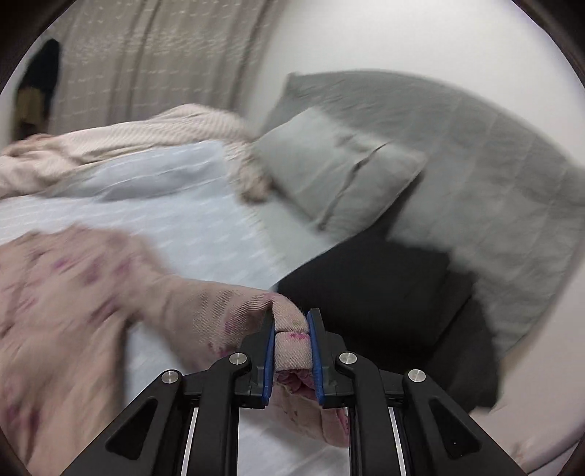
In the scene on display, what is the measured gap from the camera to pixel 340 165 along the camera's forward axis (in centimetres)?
62.1

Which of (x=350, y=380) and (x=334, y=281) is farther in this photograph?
(x=334, y=281)

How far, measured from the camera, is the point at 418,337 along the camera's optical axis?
0.229 meters

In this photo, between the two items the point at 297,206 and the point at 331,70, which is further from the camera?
the point at 331,70

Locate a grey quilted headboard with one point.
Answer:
(494,154)

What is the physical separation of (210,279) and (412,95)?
35.70 inches

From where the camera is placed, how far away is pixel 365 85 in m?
0.757

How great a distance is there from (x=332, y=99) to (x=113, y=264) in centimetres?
111.6

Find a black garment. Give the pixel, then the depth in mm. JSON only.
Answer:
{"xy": [388, 304], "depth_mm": 271}

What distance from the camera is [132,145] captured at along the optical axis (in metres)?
0.543

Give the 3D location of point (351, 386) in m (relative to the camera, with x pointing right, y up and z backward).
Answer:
(0.019, -0.043, -0.065)

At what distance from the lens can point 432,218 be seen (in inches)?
21.03

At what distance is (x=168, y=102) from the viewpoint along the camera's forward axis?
1489 millimetres

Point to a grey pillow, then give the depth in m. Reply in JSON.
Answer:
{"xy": [340, 165], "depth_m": 0.621}

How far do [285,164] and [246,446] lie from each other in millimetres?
787

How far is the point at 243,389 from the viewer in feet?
0.208

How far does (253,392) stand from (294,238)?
55.0cm

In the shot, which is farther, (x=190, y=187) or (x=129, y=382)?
(x=190, y=187)

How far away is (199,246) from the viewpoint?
462 millimetres

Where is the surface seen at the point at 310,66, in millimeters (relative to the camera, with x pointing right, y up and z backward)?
(114, 1273, -1112)
